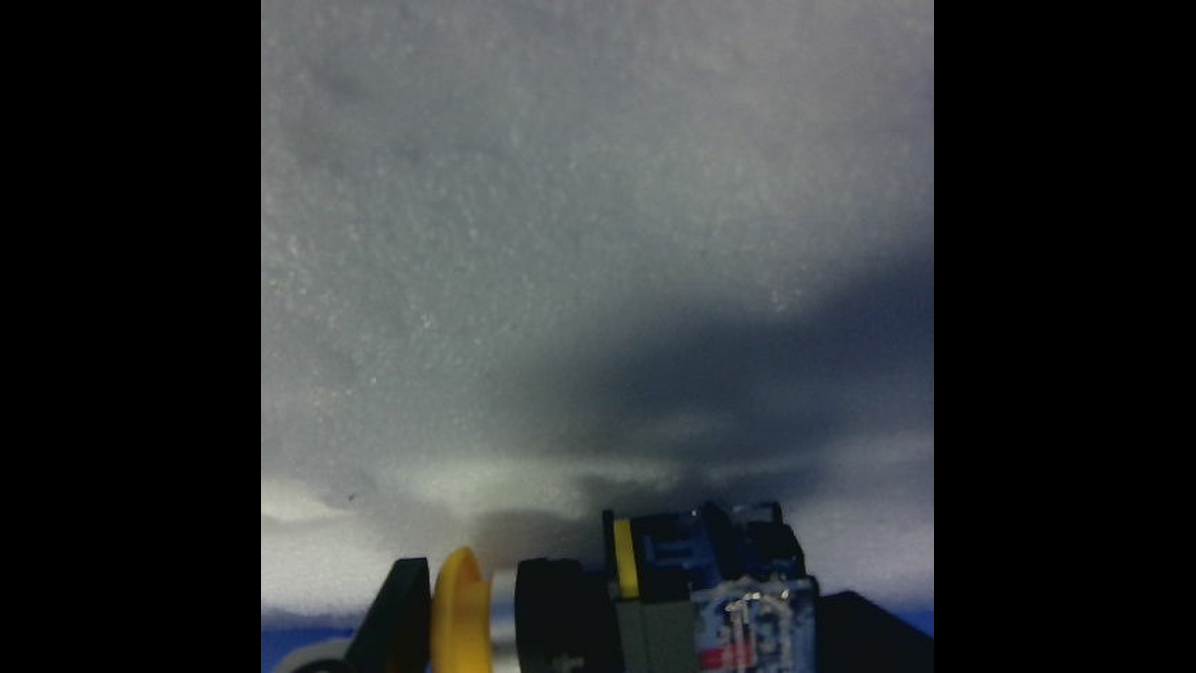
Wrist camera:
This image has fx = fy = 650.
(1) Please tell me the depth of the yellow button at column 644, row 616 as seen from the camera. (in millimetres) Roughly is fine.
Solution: about 128 mm
